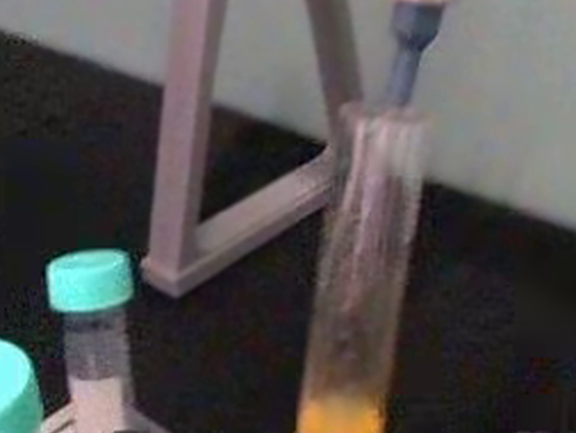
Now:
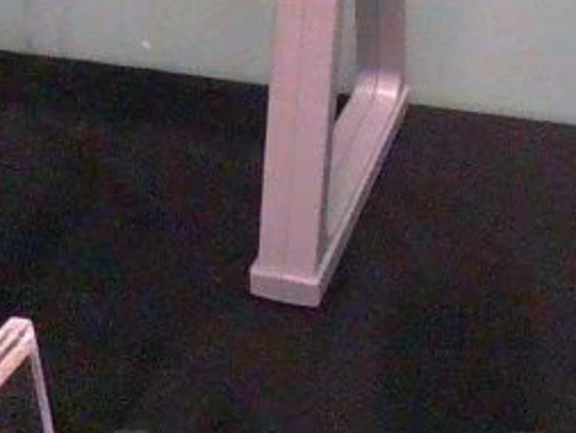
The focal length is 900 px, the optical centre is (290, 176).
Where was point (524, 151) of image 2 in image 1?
out of view
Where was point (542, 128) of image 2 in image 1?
out of view
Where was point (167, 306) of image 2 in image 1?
out of view
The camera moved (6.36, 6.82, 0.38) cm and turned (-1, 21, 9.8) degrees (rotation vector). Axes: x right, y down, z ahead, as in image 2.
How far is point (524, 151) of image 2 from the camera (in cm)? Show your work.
In image 1: out of view, so can't triangulate
Depth ≈ 40.8 cm
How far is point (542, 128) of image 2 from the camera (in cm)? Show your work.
In image 1: out of view, so can't triangulate
Depth ≈ 42.6 cm
